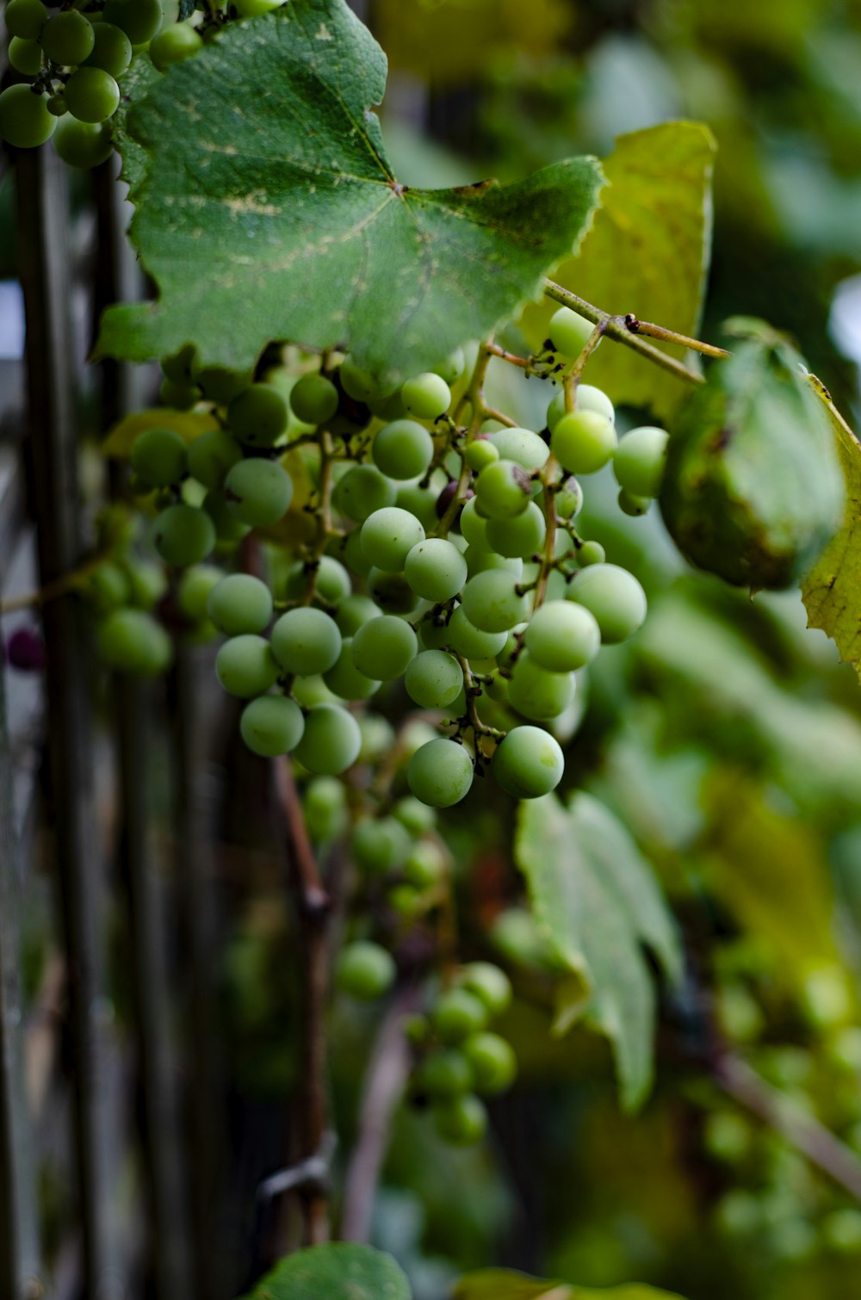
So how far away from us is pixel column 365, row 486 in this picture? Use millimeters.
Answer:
295 millimeters
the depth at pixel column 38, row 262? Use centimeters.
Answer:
37.7 centimeters
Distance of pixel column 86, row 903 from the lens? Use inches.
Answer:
17.3 inches
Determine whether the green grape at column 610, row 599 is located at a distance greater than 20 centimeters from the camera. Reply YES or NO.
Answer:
YES
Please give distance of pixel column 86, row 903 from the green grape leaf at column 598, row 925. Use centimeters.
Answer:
14.1 centimeters
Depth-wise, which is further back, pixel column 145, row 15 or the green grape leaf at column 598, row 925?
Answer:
the green grape leaf at column 598, row 925
